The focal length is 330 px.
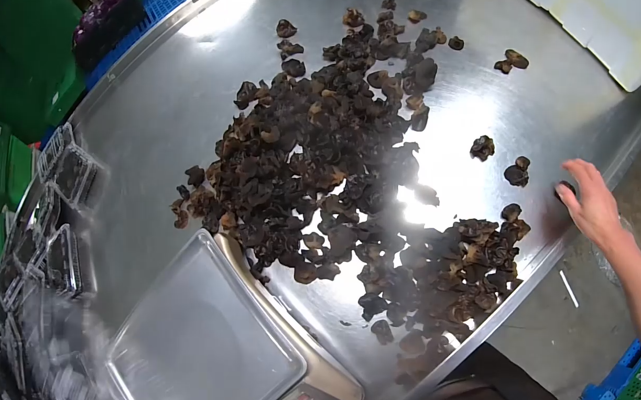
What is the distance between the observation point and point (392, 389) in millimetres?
439

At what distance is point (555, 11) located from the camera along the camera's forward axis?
0.58 meters

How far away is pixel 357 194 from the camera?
1.674ft

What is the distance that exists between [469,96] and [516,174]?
0.18 metres

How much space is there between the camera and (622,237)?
0.962ft

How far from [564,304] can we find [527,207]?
112.8 cm

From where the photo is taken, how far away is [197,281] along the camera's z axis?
422 millimetres

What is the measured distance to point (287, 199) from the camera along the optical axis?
0.53 meters

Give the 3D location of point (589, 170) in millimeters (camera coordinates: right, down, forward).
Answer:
(396, -58, 363)

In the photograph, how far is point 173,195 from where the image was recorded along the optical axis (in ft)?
1.99

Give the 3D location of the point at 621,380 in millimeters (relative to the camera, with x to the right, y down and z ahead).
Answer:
(1430, 903, 879)

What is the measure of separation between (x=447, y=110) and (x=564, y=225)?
0.31 m

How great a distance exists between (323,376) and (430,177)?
0.35 meters

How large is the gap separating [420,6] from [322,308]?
683 mm

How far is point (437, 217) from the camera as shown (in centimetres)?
48.5

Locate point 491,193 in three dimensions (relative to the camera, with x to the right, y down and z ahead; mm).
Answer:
(284, -16, 488)

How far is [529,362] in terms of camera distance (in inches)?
44.93

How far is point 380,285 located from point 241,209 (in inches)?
10.45
